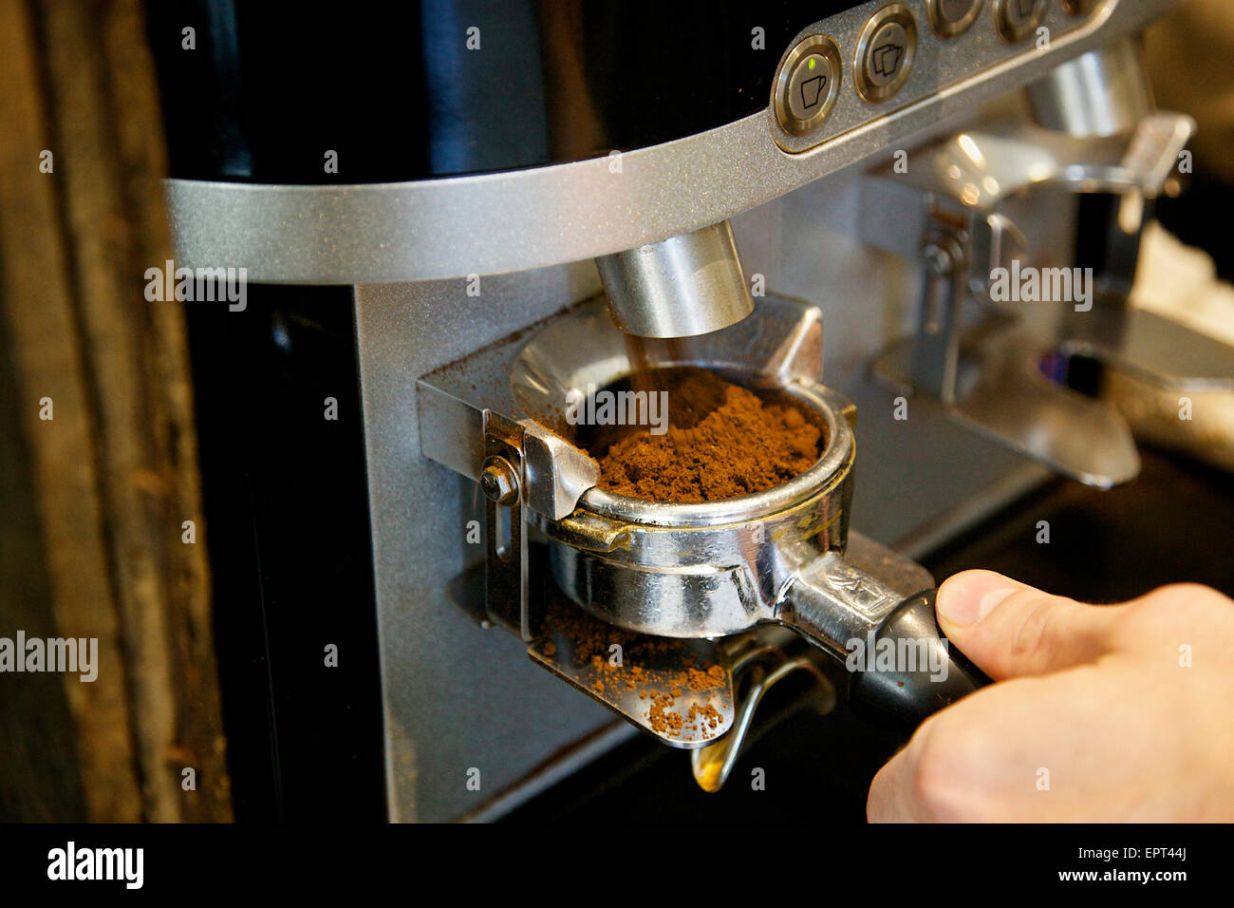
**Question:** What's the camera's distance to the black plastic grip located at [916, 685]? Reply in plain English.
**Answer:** Depth: 46.1 cm.

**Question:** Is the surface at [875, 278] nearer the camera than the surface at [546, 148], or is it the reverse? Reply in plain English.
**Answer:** Should be the surface at [546, 148].

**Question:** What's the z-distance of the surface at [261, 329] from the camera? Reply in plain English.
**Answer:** Close to 47.2 cm.

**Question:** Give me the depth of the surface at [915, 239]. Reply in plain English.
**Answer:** Roughly 61.7 cm from the viewpoint.

